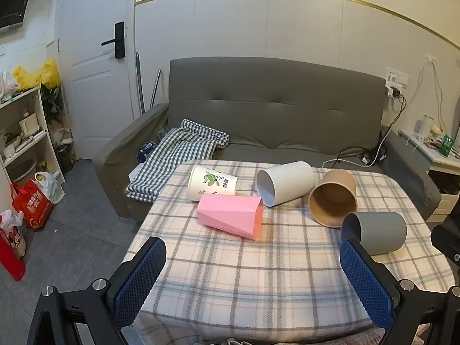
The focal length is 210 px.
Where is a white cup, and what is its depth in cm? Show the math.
Position in the image: (205, 180)
Opposite edges: (189, 181), (235, 190)
Size in pixels = sqrt((235 - 189)^2 + (190 - 181)^2) = 47 px
True size: about 8.1 cm
Distance = focal length * true size / size in pixels = 210 * 8.1 / 47 = 36.2 cm
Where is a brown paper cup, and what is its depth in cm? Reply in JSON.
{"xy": [332, 198], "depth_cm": 41.9}
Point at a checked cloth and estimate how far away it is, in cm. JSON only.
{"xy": [191, 141], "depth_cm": 94.6}
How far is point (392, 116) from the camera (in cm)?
104.2
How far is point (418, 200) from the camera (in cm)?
64.9
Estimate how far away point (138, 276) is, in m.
0.07
